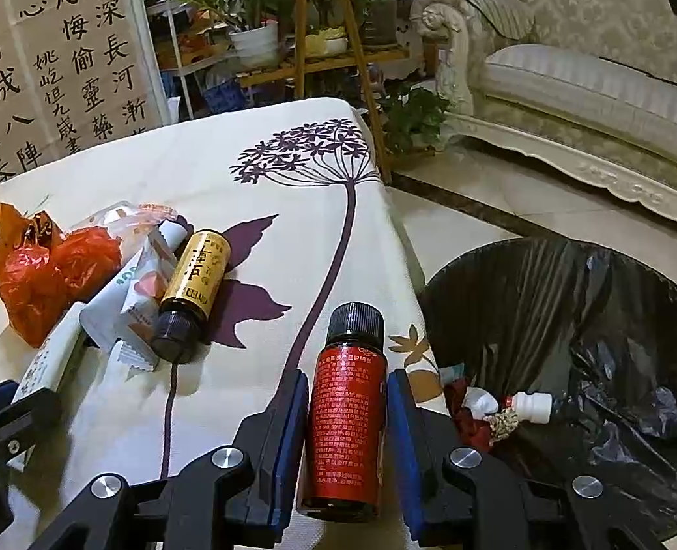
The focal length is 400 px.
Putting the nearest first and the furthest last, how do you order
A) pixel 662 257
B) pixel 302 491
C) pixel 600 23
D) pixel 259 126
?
pixel 302 491, pixel 259 126, pixel 662 257, pixel 600 23

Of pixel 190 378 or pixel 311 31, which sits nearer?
pixel 190 378

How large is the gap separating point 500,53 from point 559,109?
312 millimetres

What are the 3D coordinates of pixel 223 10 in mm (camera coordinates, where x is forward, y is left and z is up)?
(1028, 367, 830)

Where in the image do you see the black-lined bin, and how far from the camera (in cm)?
[641, 332], 28.7 cm

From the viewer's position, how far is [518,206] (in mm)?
1296

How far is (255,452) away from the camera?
8.1 cm

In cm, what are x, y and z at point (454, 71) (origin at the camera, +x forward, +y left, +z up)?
(137.6, -44.5, 79.5)

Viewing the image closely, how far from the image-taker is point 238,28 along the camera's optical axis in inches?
41.98

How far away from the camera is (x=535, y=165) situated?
1474mm

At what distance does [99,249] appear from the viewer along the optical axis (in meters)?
0.194

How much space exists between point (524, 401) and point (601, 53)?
1.853 m

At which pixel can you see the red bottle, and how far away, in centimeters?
(346,420), 10.7 centimeters

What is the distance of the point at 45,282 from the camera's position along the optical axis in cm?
16.5

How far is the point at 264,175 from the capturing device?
28.3 centimetres

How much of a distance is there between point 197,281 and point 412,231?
111.7 cm

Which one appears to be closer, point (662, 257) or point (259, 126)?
point (259, 126)

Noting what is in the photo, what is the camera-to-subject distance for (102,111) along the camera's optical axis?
0.873m

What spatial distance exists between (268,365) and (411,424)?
8.5cm
